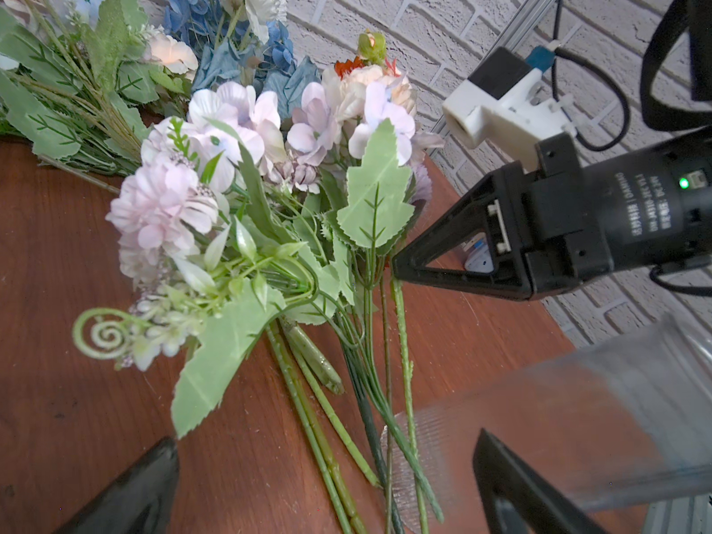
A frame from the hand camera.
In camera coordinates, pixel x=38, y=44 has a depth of 202 mm.
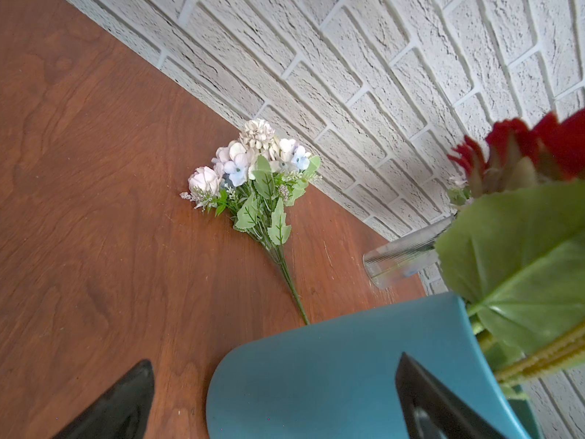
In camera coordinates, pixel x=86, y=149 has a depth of 250 mm.
